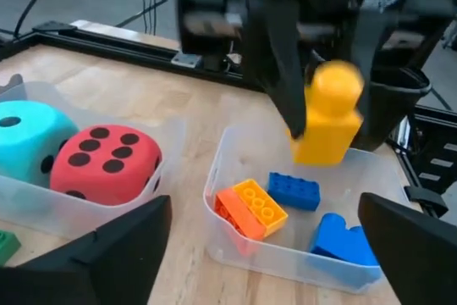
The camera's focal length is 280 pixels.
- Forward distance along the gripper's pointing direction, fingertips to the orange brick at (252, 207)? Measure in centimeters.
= 15.7
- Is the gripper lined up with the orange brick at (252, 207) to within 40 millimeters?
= no
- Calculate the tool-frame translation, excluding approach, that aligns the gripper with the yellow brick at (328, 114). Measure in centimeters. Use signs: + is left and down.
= (-3.9, -2.5)
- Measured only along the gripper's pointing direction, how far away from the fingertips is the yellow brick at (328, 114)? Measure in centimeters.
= 5.1
